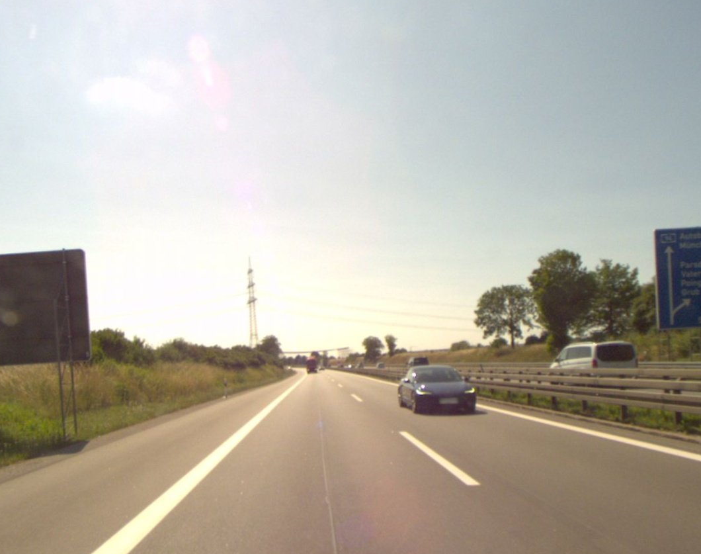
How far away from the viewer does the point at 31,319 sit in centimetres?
1557

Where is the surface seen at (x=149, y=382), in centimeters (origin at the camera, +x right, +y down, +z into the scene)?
(-1033, 539, 2949)

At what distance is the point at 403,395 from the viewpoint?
21835mm

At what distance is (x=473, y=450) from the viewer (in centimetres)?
1076

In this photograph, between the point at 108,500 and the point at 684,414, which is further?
the point at 684,414

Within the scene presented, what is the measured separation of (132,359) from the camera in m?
34.7

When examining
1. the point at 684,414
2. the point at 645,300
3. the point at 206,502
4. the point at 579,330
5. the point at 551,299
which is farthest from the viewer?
the point at 579,330

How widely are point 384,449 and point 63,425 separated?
8.59m

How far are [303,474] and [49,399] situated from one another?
12615mm

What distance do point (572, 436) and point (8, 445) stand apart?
1266 centimetres

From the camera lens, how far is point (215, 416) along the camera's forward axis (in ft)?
65.0

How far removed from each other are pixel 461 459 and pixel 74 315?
36.3 ft

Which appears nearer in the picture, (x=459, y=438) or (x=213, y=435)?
(x=459, y=438)

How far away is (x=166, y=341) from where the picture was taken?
54158 mm

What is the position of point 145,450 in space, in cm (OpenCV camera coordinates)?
(-427, 358, 1176)

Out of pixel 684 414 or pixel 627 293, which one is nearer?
pixel 684 414

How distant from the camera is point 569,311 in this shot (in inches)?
2304

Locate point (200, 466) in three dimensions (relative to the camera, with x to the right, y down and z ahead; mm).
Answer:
(-2537, 3170, 9510)

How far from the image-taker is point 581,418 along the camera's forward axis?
15.2 meters

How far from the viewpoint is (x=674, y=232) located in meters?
38.2

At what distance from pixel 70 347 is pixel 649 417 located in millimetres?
14067

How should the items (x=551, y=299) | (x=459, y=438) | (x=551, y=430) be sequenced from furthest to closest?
(x=551, y=299)
(x=551, y=430)
(x=459, y=438)

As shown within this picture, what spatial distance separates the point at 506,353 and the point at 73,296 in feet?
223
